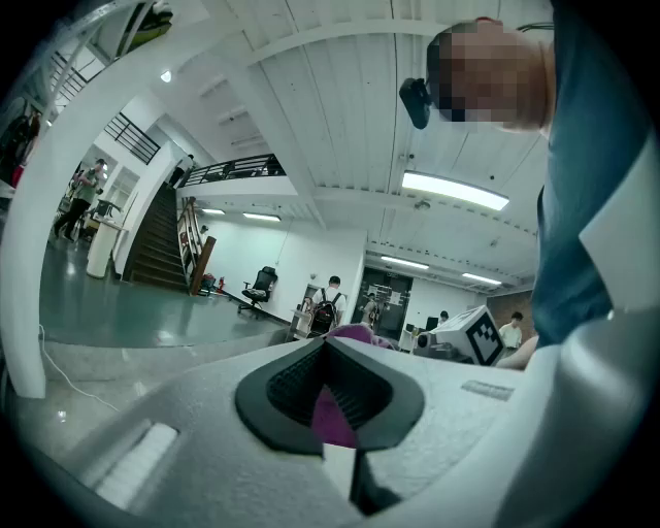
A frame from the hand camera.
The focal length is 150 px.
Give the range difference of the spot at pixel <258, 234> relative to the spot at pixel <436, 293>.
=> around -0.65 m
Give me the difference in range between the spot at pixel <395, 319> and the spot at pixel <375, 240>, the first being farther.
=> around 1.06 m
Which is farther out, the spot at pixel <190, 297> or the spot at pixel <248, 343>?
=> the spot at pixel <190, 297>
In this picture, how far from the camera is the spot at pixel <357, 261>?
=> around 3.32 m
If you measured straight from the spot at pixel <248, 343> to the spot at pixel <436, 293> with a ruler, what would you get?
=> around 5.74 m
